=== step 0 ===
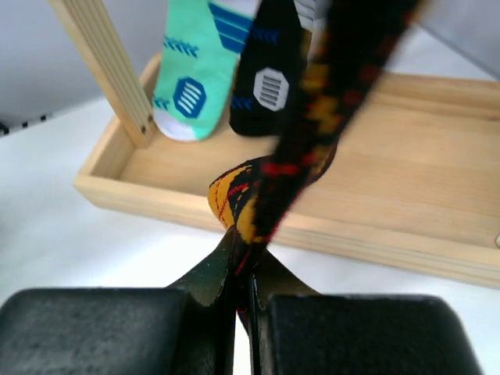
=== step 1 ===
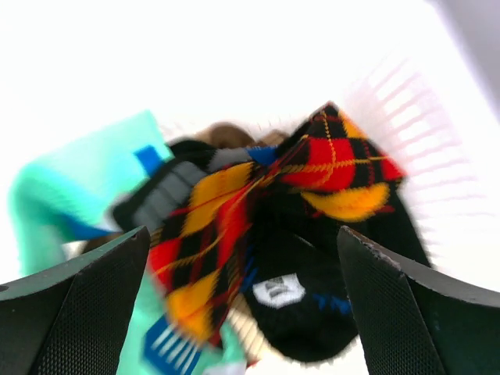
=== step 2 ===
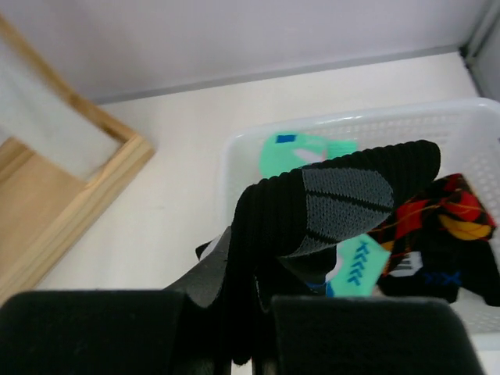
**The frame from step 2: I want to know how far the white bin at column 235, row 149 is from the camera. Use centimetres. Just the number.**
40.2

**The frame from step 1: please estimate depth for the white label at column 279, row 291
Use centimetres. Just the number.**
22.1

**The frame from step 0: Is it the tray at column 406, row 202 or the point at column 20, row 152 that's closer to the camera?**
tray at column 406, row 202

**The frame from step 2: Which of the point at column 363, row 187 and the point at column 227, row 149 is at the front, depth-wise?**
point at column 363, row 187

